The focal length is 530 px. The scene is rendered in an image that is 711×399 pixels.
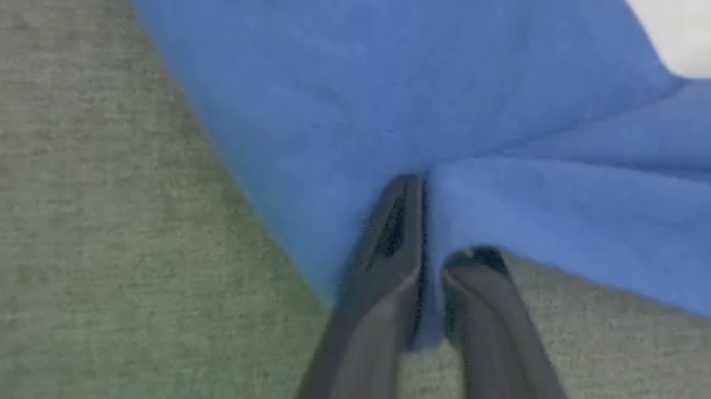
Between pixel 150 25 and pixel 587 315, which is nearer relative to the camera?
pixel 150 25

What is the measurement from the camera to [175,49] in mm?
100

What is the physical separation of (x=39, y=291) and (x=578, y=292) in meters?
0.111

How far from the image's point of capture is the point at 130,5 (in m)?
0.100

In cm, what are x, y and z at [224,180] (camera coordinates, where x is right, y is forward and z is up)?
(-2.5, 10.4, 0.4)

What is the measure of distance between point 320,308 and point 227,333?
0.018 metres

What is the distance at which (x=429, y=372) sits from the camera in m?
0.115

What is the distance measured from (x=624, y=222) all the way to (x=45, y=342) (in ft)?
0.385

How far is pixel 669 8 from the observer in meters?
0.113

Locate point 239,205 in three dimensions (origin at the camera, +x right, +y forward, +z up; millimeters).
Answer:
(-22, 105, -1)

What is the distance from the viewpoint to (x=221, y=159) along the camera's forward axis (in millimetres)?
104

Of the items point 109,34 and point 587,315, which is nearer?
point 109,34

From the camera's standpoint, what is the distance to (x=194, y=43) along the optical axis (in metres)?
0.099

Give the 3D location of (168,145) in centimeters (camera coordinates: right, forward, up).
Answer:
(-3.5, 10.2, 1.0)

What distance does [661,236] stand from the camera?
11.5cm

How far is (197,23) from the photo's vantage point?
0.322 feet

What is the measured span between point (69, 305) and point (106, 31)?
0.051 metres

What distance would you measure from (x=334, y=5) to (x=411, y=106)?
0.96 inches

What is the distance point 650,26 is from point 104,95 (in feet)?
0.382

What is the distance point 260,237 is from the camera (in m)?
0.106
